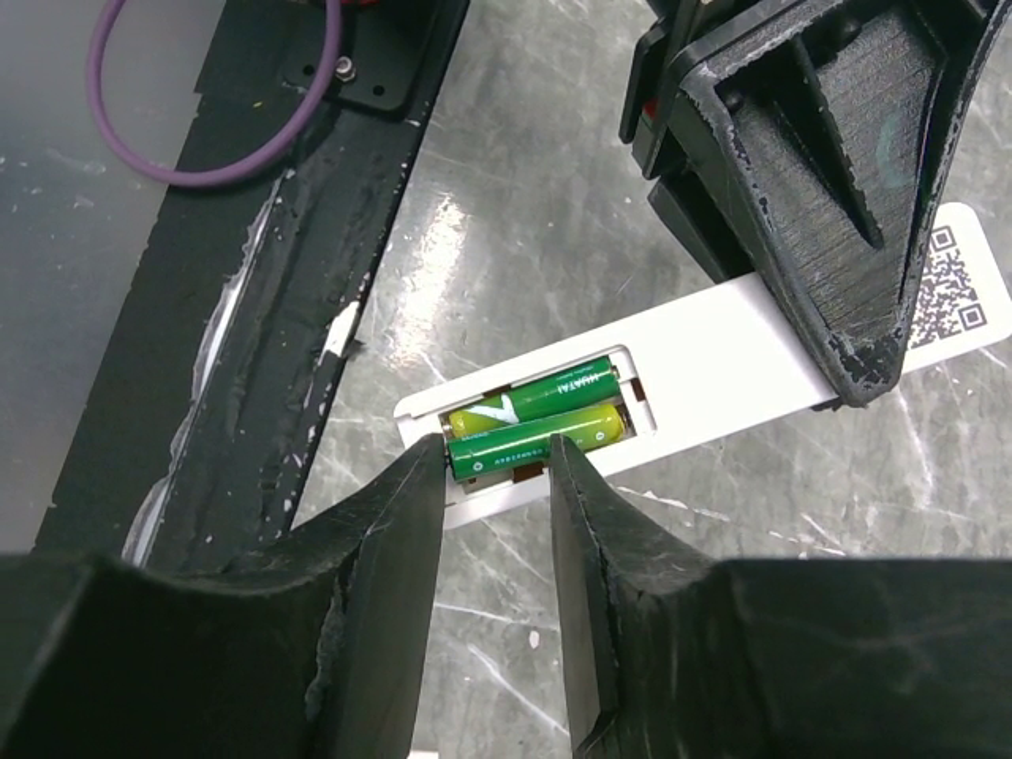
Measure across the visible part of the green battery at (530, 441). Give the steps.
True size ≈ 4.2 cm
Opposite edges: (452, 461), (622, 420)
Size in pixels = √((622 − 452)² + (461 − 420)²) = 175 px
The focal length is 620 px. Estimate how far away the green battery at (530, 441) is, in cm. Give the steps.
Depth = focal length × true size / size in pixels = 620 × 4.2 / 175 = 14.9 cm
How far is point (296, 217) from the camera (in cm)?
33.3
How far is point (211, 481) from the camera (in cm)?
31.5
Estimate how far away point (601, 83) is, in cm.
34.7
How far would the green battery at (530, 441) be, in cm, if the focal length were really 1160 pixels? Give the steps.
Depth = focal length × true size / size in pixels = 1160 × 4.2 / 175 = 27.8 cm
